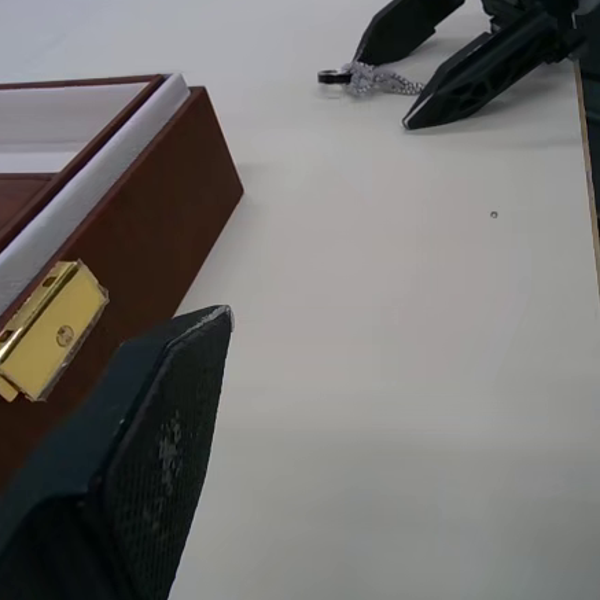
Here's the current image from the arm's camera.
The gold clasp — depth? Measure in inches. No need to be exact.
Answer:
5
